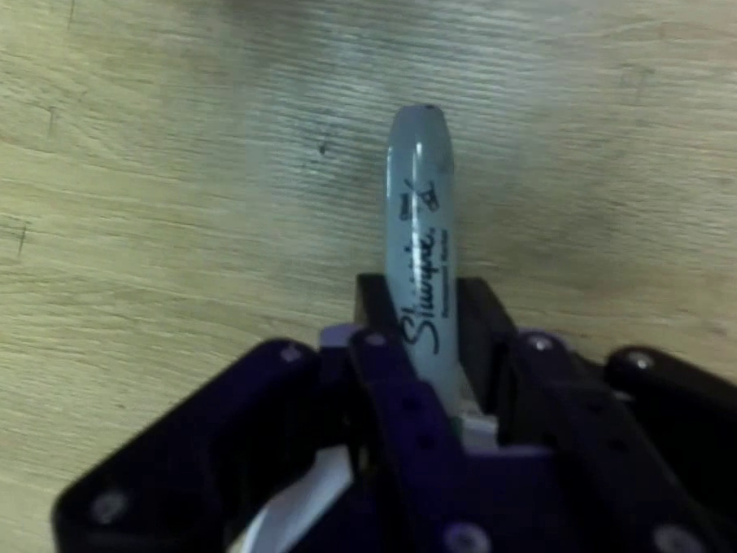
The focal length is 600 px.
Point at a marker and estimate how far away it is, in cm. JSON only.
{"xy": [420, 202], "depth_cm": 17.0}
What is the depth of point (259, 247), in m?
0.288
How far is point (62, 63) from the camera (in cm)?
30.4
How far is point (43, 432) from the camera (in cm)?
30.5
